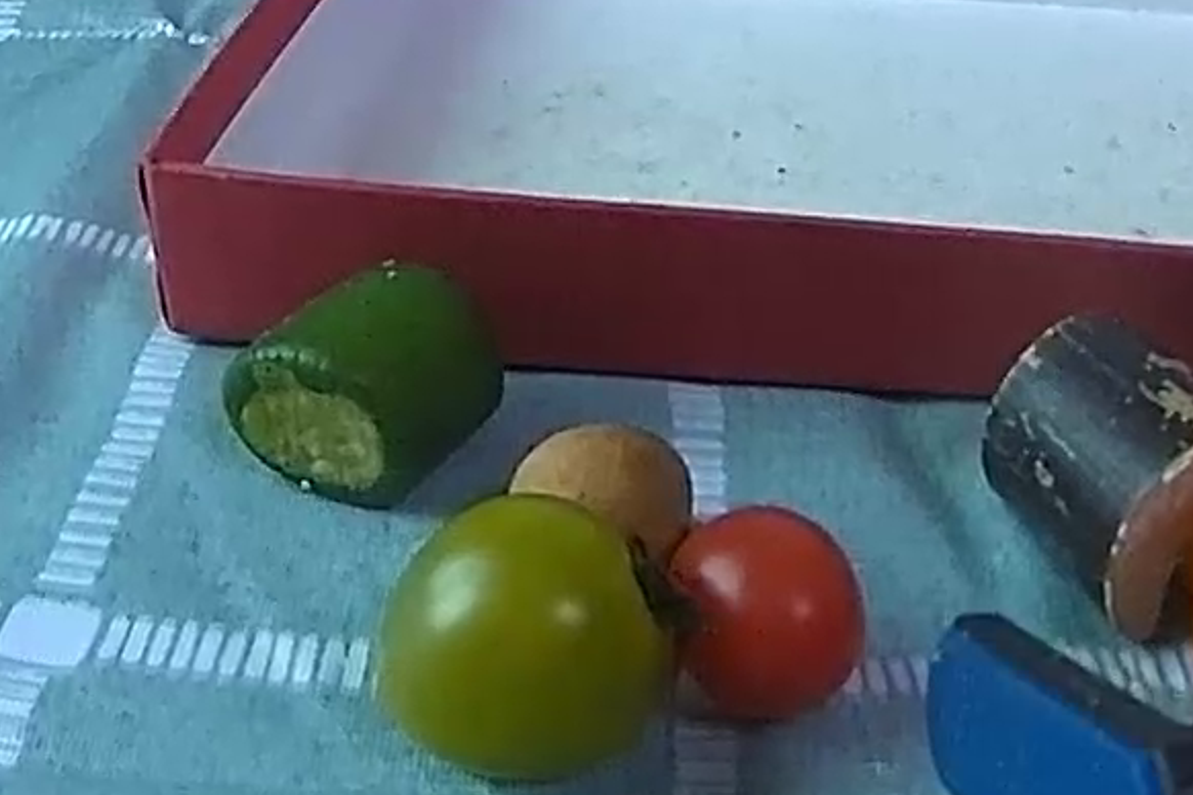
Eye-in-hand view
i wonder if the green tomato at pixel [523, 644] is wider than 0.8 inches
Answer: Yes.
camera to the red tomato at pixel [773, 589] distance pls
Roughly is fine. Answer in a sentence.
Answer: The depth of the red tomato at pixel [773, 589] is 7 inches.
